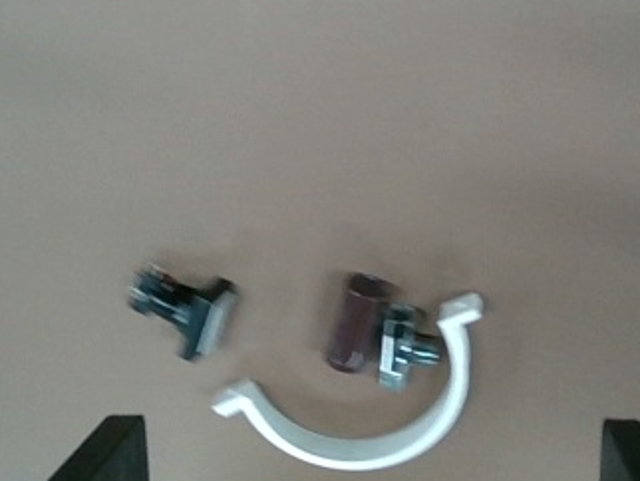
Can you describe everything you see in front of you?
I see a few small parts lying on a plain, brownish surface: a curved white piece shaped like a half ring, a dark reddish-brown cylinder next to a shiny metallic part, and a separate dark part with a silvery face off to the left. The dark tips of my gripper show at the bottom corners. The picture is a bit blurry.
Depth estimate for the white clip at x=356, y=452, please. (Unit: inches) No need to be exact.
23in
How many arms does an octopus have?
An octopus has eight arms.
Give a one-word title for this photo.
Parts
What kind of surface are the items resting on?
They are resting on a plain, flat, brownish-beige surface.
The spot at pixel x=557, y=158 or the spot at pixel x=144, y=267, which one's closer?
The spot at pixel x=557, y=158
distance the spot at pixel x=144, y=267 and the white clip at x=356, y=452
(Unit: inches) No need to be exact.
8in
